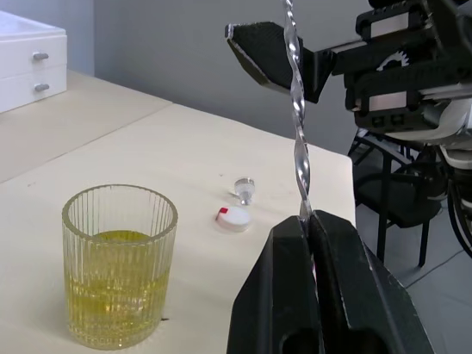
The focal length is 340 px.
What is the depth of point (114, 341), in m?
0.234
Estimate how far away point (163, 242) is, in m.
0.218
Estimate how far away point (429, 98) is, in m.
0.158
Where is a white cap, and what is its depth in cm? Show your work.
Pixel: (234, 219)
Opposite edges: (216, 219), (251, 219)
Apparent span = 251 - 216 = 35 px
Real span ≈ 4.0 cm
Depth = focal length · real span / apparent span = 340 · 4.0 / 35 = 38.9 cm
